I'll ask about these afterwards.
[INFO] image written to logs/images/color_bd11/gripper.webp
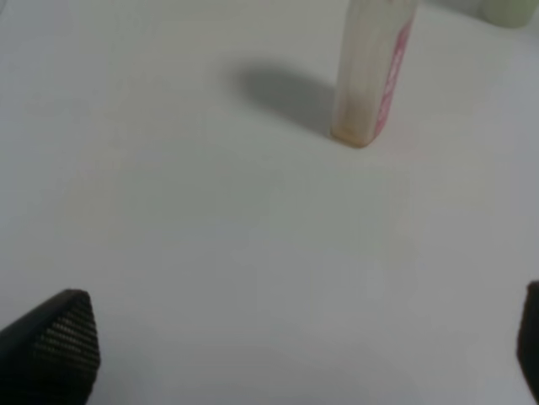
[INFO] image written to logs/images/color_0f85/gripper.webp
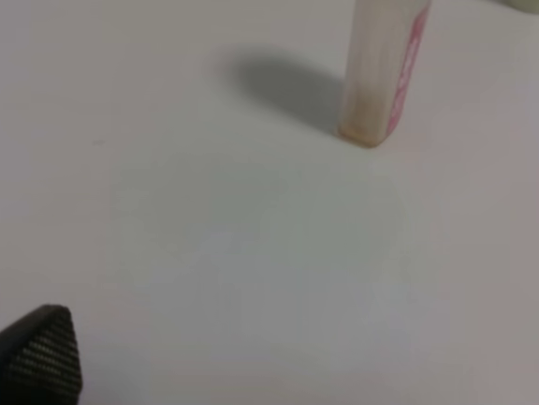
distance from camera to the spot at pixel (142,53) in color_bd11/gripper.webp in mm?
The camera is 447 mm from the spot at pixel (142,53) in color_bd11/gripper.webp.

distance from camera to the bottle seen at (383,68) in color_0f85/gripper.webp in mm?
I'd say 328 mm.

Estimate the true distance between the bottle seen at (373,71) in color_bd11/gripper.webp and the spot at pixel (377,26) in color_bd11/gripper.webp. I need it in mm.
Roughly 32 mm.

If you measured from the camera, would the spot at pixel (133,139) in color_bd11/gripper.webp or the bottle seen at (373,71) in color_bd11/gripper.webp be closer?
The bottle seen at (373,71) in color_bd11/gripper.webp is closer to the camera.

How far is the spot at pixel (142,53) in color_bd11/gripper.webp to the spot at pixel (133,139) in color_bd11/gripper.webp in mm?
Around 106 mm.

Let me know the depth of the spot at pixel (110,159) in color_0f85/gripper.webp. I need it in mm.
368 mm or so.

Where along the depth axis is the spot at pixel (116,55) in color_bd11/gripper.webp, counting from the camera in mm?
Around 445 mm.

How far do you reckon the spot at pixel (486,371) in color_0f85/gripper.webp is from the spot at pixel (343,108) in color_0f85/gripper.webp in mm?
roughly 175 mm

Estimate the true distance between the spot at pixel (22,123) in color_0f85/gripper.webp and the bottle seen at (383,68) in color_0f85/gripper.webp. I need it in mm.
It's about 241 mm.

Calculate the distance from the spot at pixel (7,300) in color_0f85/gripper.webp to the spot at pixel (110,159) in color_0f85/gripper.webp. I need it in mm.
Looks like 108 mm.

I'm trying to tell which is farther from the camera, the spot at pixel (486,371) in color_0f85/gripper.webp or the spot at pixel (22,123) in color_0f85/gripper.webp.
The spot at pixel (22,123) in color_0f85/gripper.webp.

